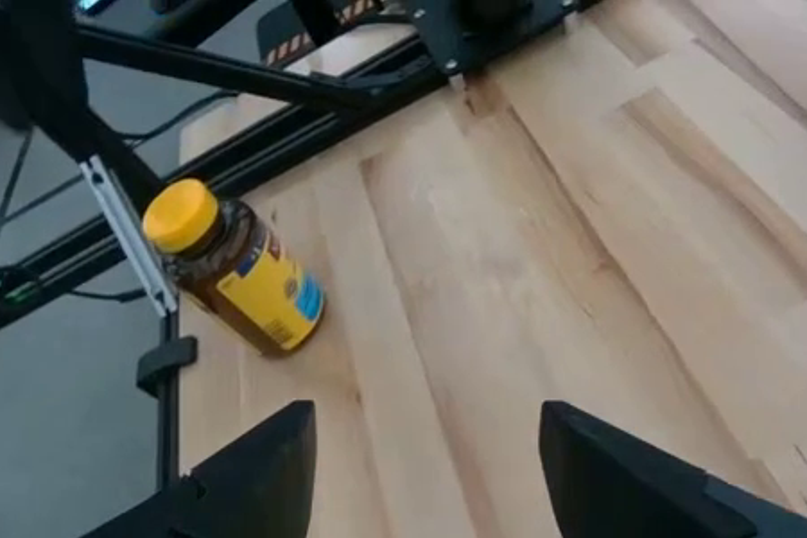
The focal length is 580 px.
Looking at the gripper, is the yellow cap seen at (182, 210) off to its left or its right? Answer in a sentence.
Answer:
From the hand's current position, the yellow cap seen at (182, 210) is to the left.
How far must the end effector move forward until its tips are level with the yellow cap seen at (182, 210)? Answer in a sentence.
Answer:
The axial distance from the jaws to the yellow cap seen at (182, 210) is 257 millimeters.
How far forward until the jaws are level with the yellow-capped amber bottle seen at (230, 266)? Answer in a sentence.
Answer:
Looking down the gripper's axis, the fingertips are behind the yellow-capped amber bottle seen at (230, 266) by 258 millimeters.
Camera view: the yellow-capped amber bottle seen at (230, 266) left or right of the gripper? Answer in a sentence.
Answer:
To reach the yellow-capped amber bottle seen at (230, 266), the hand has to go left.
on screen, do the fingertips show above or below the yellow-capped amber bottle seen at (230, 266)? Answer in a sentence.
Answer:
In the photo, the fingertips are below the yellow-capped amber bottle seen at (230, 266).
